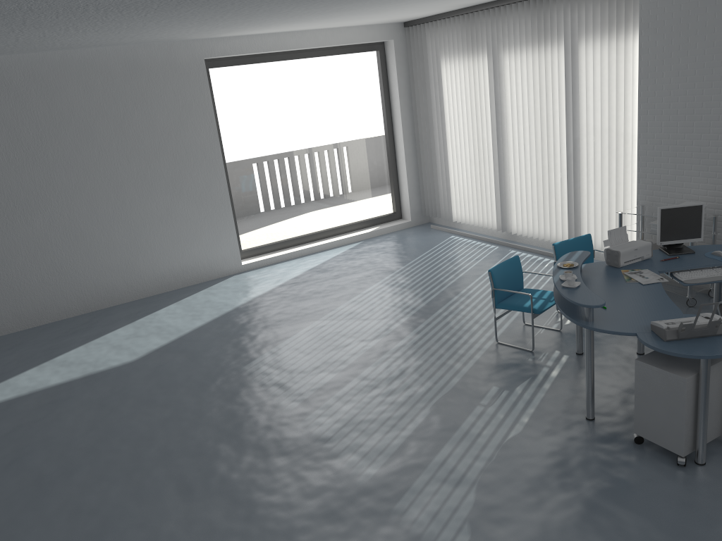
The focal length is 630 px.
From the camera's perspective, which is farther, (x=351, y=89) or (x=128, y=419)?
(x=351, y=89)

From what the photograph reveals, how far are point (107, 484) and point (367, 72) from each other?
739cm

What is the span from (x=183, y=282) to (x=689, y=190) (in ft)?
20.7

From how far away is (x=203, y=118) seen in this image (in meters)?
8.37

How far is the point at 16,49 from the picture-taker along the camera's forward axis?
6.65 metres

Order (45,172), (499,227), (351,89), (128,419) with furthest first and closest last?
(351,89) > (499,227) > (45,172) > (128,419)

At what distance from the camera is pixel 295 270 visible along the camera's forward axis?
29.0ft

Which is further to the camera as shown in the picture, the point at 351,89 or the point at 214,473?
the point at 351,89

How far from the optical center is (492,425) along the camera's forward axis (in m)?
4.51

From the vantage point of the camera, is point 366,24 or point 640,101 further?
point 366,24

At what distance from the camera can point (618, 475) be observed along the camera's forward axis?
151 inches

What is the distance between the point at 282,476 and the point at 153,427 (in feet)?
4.71

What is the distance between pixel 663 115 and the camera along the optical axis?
20.6ft

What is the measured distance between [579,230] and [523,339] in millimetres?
2527

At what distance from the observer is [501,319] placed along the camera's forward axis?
249 inches

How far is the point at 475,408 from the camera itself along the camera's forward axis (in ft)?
15.6

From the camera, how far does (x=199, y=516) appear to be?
3926 millimetres

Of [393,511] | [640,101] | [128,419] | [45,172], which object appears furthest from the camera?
[45,172]

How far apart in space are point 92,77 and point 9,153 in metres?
1.32

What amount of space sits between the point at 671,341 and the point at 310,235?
6671 millimetres

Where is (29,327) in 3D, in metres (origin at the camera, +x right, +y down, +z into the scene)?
(-4.14, 0.72, 7.80)

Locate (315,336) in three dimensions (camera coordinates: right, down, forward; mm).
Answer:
(-471, 683, 6474)

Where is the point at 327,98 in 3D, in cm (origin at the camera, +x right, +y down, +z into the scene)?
(-51, -264, 957)
